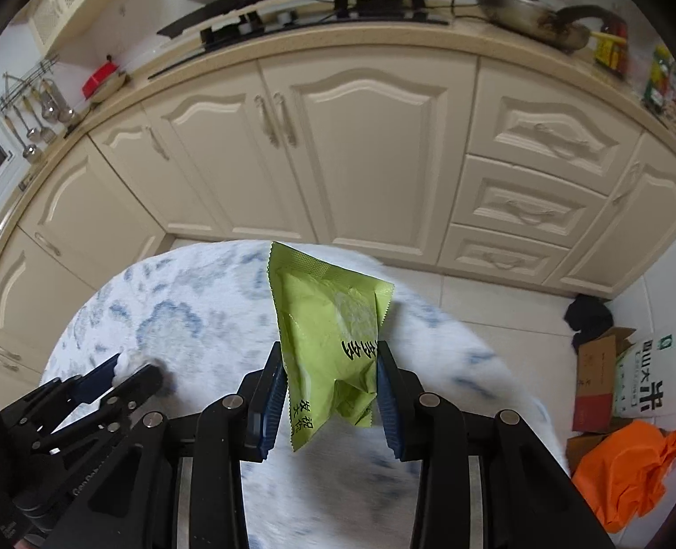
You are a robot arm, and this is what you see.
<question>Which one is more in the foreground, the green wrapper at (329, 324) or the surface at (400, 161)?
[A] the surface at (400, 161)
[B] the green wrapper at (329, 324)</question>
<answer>[B] the green wrapper at (329, 324)</answer>
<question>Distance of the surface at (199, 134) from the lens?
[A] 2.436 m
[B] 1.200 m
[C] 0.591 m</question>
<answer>[C] 0.591 m</answer>
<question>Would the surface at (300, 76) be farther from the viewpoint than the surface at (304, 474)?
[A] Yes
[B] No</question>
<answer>[A] Yes</answer>
